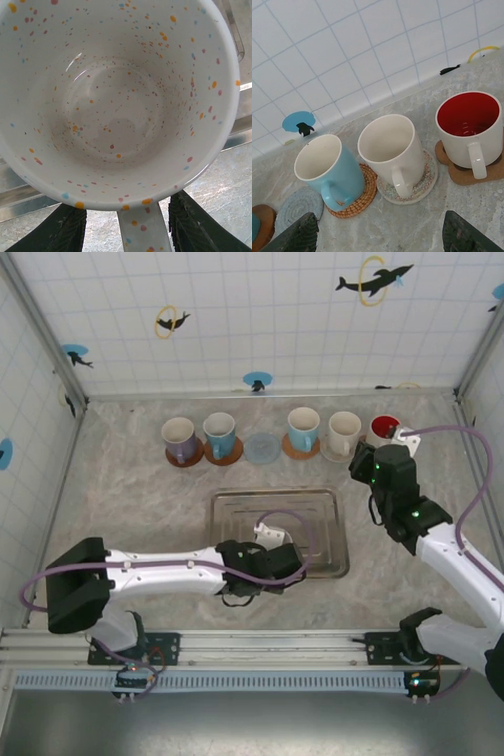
What's the approach-axis offset to the bare blue-grey coaster seen at x=300, y=207 from the fingertips?

260 mm

Which way to the bare blue-grey coaster seen at x=300, y=207 from the tool tip, left or right?

left

